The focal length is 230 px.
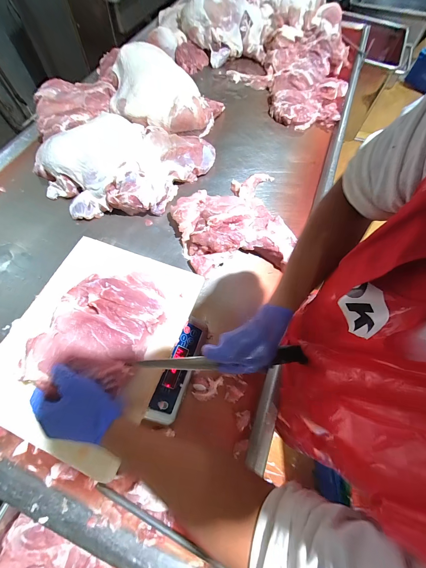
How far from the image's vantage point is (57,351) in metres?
0.362

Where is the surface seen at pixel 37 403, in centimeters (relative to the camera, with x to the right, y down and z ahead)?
(-24.4, 16.6, 32.4)

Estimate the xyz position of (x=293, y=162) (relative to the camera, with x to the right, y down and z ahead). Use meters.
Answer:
(0.301, -0.452, 0.868)

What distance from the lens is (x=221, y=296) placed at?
618 millimetres

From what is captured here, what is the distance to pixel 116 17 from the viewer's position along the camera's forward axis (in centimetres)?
136.0

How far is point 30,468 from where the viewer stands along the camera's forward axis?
0.466 meters

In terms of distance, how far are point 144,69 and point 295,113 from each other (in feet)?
1.930

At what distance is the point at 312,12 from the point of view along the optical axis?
1.098 meters

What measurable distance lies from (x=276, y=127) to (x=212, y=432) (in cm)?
115.1

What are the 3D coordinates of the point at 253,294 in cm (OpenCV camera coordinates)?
(10.9, 2.8, 62.1)

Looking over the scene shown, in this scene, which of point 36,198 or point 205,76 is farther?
point 205,76

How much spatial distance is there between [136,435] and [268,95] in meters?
1.332

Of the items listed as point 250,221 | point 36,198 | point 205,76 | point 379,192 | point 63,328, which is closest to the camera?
point 379,192

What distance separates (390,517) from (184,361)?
0.285 m

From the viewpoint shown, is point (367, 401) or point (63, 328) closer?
point (367, 401)

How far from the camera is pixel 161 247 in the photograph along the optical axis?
2.245ft

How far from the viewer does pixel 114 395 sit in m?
0.350

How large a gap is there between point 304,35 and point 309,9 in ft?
0.302

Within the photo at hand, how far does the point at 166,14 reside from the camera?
117.9cm

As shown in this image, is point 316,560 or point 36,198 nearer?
point 316,560

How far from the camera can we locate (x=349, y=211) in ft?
1.035

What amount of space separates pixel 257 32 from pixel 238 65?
16.2cm

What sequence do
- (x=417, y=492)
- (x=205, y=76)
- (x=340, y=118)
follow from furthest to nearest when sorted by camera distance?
1. (x=205, y=76)
2. (x=340, y=118)
3. (x=417, y=492)
